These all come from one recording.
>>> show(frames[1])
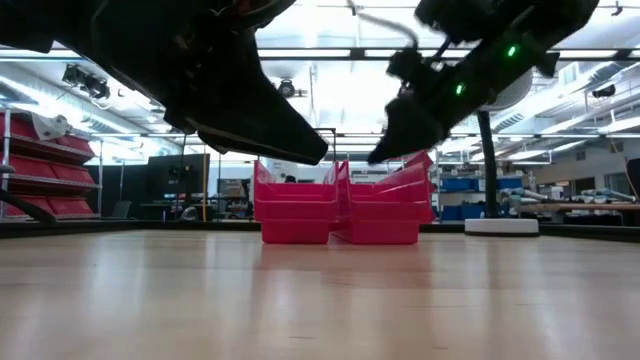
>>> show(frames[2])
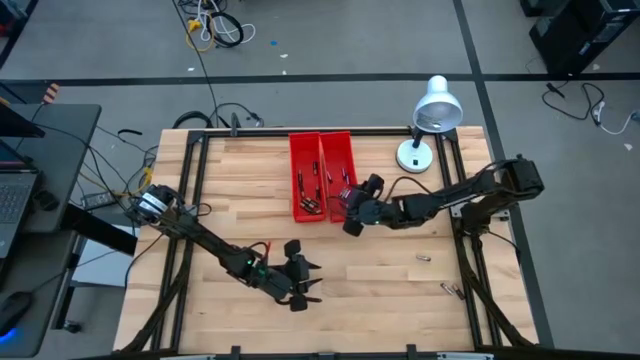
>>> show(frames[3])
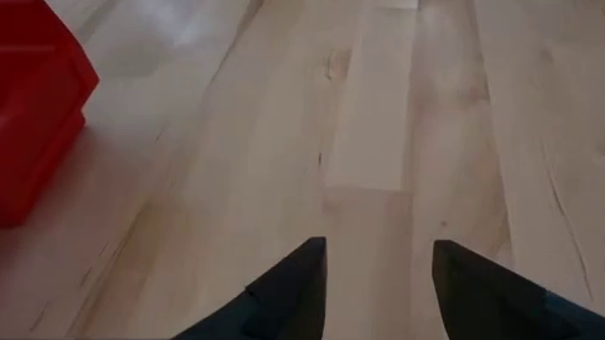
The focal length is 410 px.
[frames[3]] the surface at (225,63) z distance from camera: 30.3 cm
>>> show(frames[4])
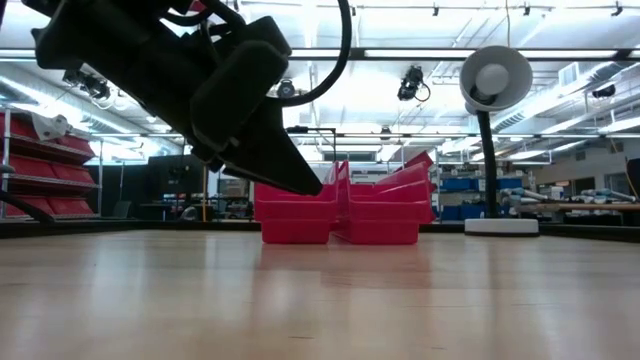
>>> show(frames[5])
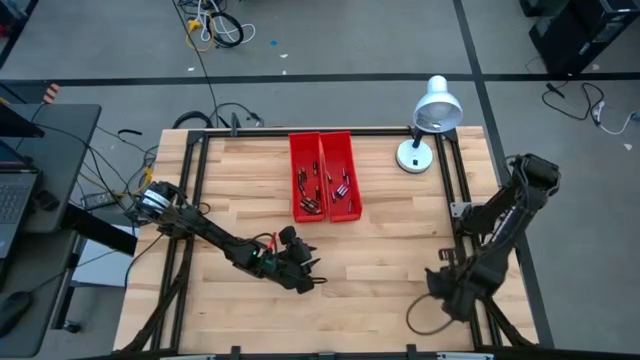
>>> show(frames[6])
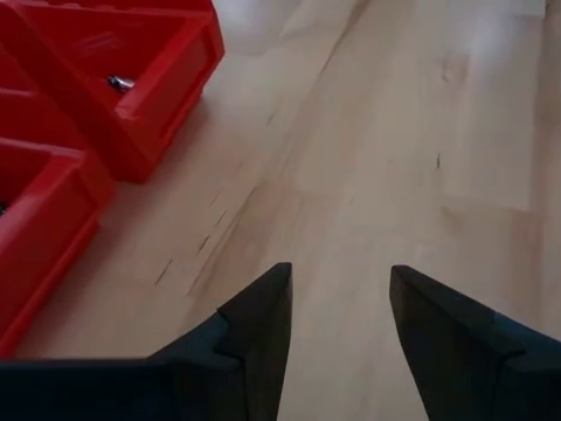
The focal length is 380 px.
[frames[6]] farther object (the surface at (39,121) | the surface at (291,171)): the surface at (291,171)
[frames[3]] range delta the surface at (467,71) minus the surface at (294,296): 19.6 cm
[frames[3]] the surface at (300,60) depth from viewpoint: 29.6 cm
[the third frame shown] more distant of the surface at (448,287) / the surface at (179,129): the surface at (179,129)
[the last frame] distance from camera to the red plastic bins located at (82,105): 15.3 cm
